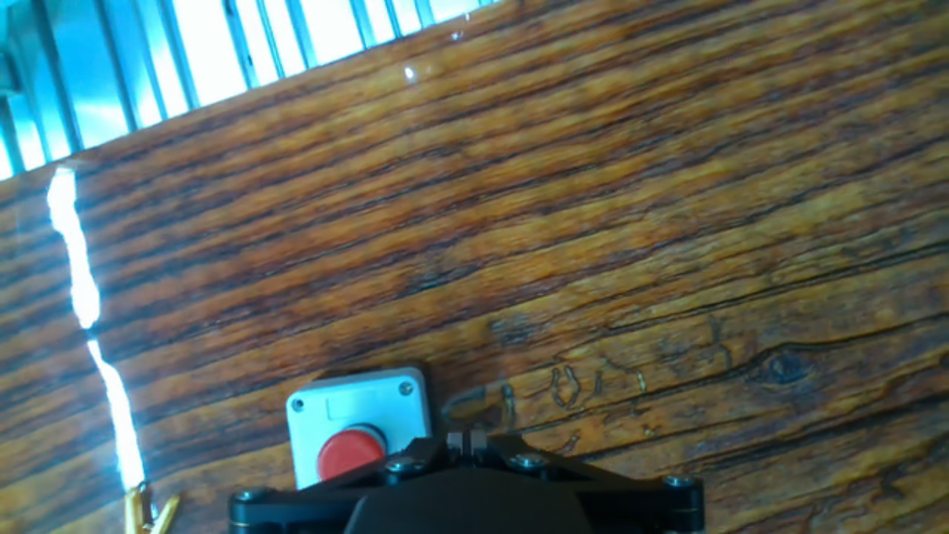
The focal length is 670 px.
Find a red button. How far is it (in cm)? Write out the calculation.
Location: (353, 450)
Edges: (318, 461), (376, 439)
Apparent size = √((376 - 318)² + (461 - 439)²) = 62 px
Real size ≈ 3.0 cm
Depth = focal length · real size / apparent size = 670 · 3.0 / 62 = 32.4 cm
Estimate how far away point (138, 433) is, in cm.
42.6
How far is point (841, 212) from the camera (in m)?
0.425
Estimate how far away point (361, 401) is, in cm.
35.6
